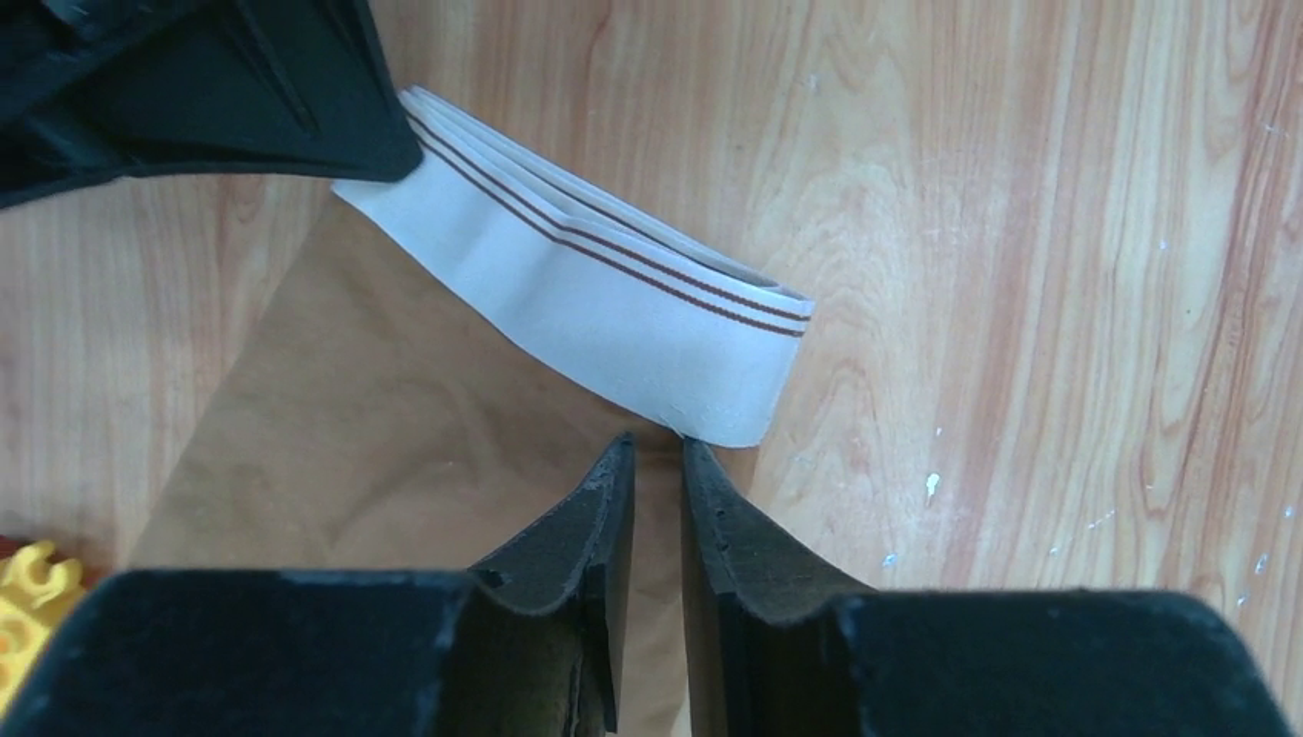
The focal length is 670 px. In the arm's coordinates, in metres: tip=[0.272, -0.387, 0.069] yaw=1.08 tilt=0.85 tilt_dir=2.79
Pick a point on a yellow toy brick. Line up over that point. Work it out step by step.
Yellow toy brick: at (42, 590)
Going straight down, the gripper lands at: (678, 430)
Gap right in the image ≈ -0.195 m
Gap up in the image ≈ -0.055 m
Image right, in the arm's axes = (cos(yaw), sin(yaw)) = (cos(1.08), sin(1.08)) = (0.471, 0.882)
Image up, in the arm's axes = (-sin(yaw), cos(yaw)) = (-0.882, 0.471)
Move = gap right · image right + gap up · image up = -0.195 · (0.471, 0.882) + (-0.055) · (-0.882, 0.471) = (-0.043, -0.198) m
Goal = tip + move = (0.272, -0.387) + (-0.043, -0.198) = (0.229, -0.585) m
Length of the move = √((-0.043)² + (-0.198)²) = 0.203 m
Already lined up (within 0.02 m)? 0.203 ≥ 0.02, so no
